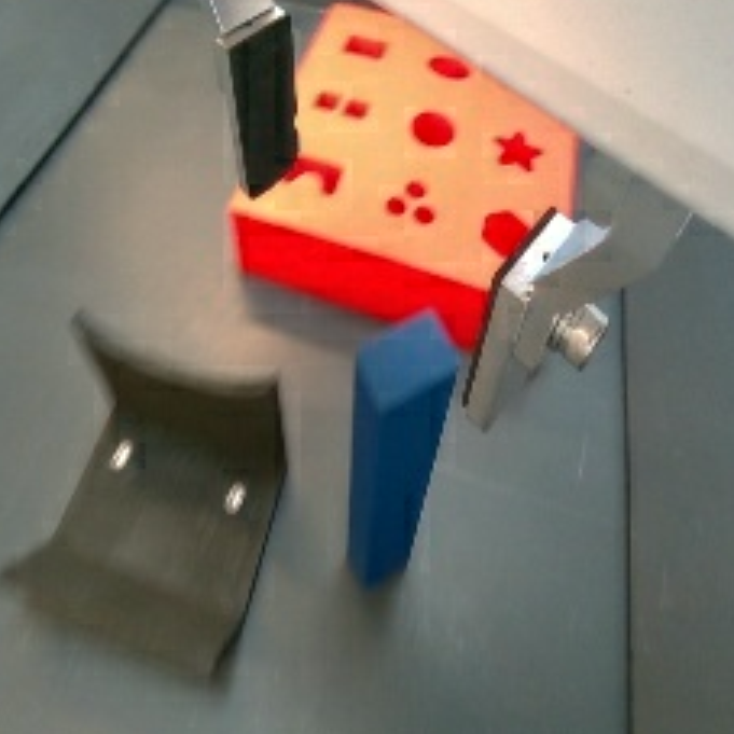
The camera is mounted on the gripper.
Input: How much distance separates the camera from pixel (674, 561)? (Unit: inches)
Output: Maybe 11.1 inches.
Input: Need to know the nearer one: pixel (263, 92) or pixel (260, 247).
Output: The closer one is pixel (263, 92).
Input: Which one is farther, camera-wise: pixel (56, 292) or pixel (66, 683)?
Output: Pixel (56, 292) is more distant.
Input: Looking at this photo, what's the depth of pixel (331, 202)? (Unit: inches)
Output: 13.9 inches or so.
